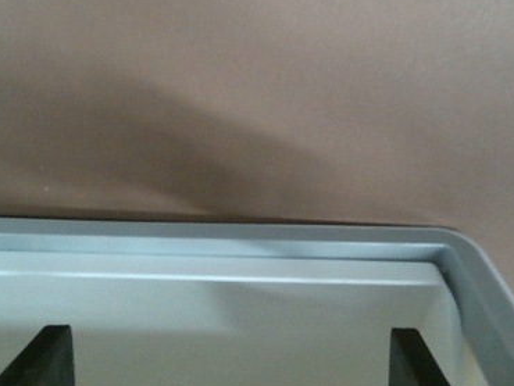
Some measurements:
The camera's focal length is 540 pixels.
Q1. How far are the pincers' tips from the lowest drawer at (x=234, y=236) in cm? Number only.
A1. 5.1

